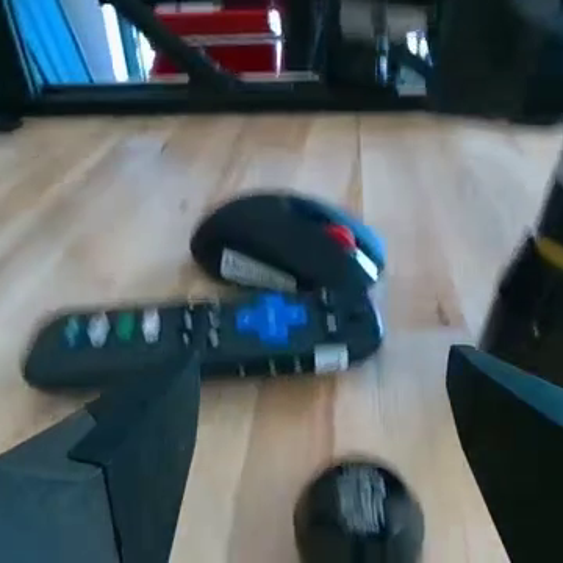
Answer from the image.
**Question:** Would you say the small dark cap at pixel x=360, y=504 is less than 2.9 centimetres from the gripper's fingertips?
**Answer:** Nope.

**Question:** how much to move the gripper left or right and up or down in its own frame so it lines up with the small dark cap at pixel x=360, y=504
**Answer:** 0.8 centimetres to the right, 4.5 centimetres down.

